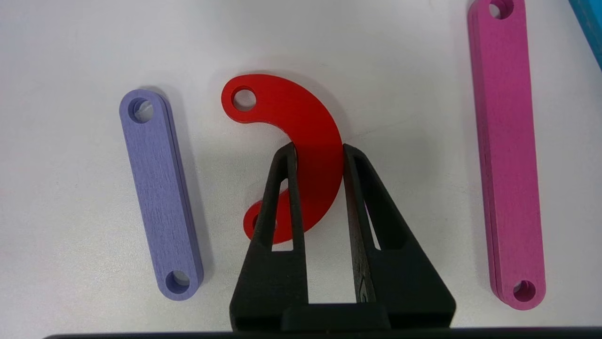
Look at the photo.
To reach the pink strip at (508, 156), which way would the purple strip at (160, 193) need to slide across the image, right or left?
right
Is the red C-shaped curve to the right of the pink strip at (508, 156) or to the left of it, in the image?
left
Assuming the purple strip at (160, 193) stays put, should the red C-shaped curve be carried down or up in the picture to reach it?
down
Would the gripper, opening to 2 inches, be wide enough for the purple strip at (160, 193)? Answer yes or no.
Yes
